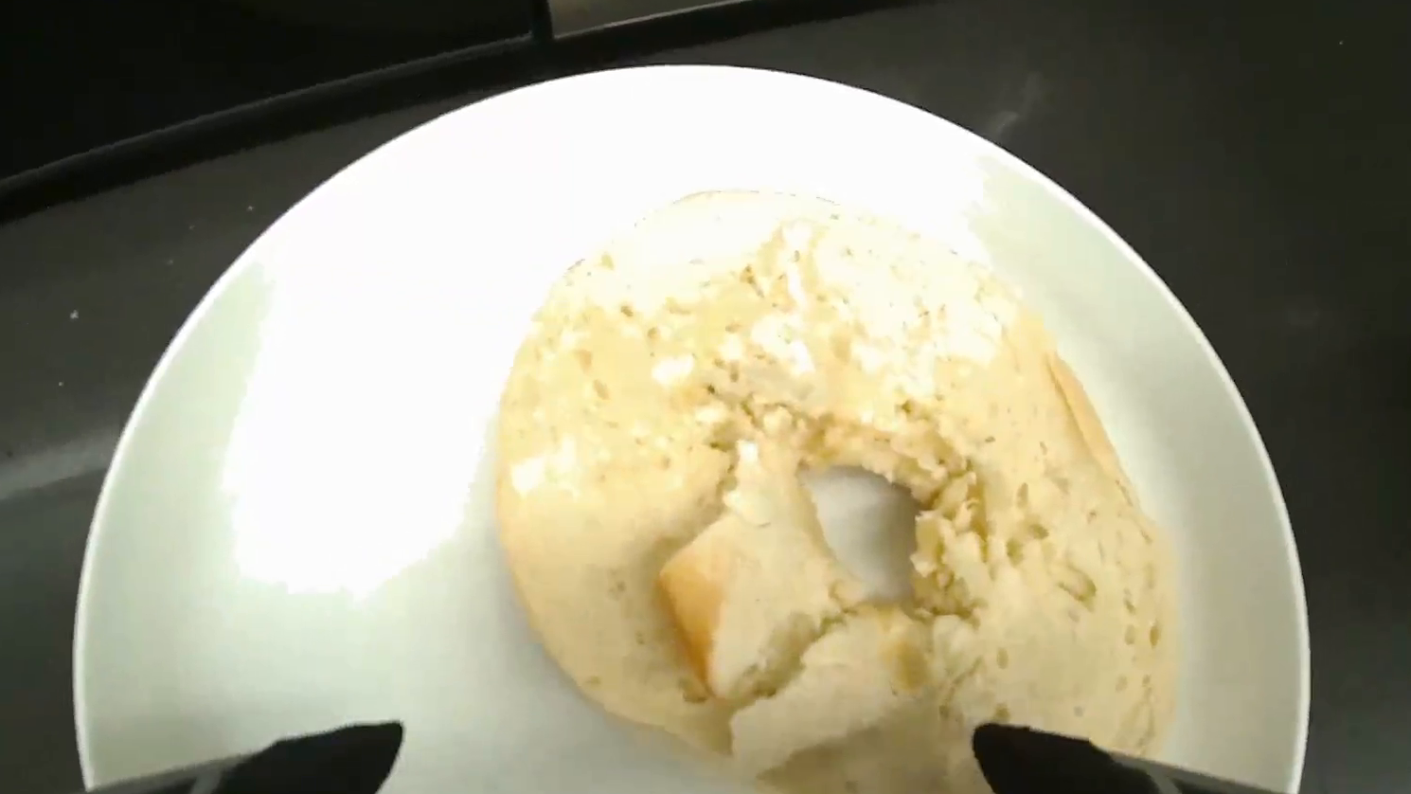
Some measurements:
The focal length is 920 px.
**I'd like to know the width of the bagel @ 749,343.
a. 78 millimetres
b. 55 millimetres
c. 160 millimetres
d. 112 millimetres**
d

